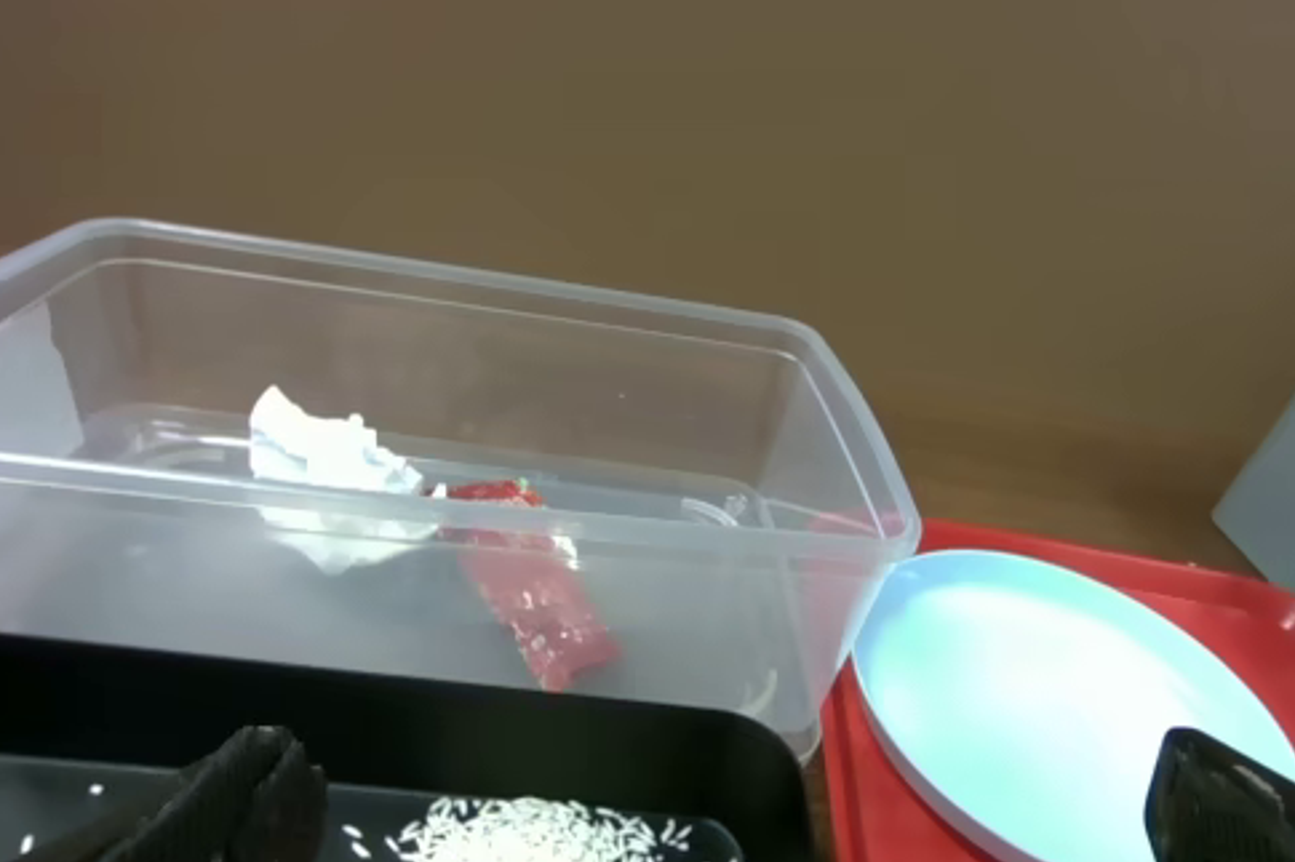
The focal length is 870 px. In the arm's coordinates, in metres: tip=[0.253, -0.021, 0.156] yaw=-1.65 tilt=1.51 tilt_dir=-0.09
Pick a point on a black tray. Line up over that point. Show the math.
Black tray: at (41, 692)
Going straight down, the gripper lands: below the image
Gap right in the image: about -0.170 m
Gap up in the image: about 0.112 m
Image right, in the arm's axes = (cos(yaw), sin(yaw)) = (cos(-1.65), sin(-1.65)) = (-0.079, -0.997)
Image up, in the arm's axes = (-sin(yaw), cos(yaw)) = (0.997, -0.079)
Move = gap right * image right + gap up * image up = -0.170 * (-0.079, -0.997) + 0.112 * (0.997, -0.079) = (0.125, 0.161) m
New position = tip + move = (0.253, -0.021) + (0.125, 0.161) = (0.378, 0.140) m
Length of the move = sqrt(0.125^2 + 0.161^2) = 0.204 m
Lined up before moving (within 0.02 m)? 0.204 >= 0.02, so no
